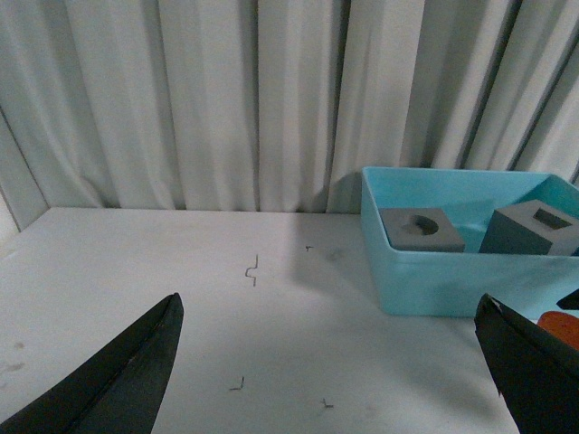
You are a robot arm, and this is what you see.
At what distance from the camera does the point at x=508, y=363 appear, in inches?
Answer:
3.4 in.
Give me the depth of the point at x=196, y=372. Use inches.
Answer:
14.8 in.
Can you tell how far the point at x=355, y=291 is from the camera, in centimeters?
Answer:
48.2 cm.
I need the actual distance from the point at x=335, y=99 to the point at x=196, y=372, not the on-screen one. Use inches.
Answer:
16.2 in.
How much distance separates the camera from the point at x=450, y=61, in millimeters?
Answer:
513 mm.
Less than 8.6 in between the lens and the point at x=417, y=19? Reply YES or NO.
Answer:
NO.
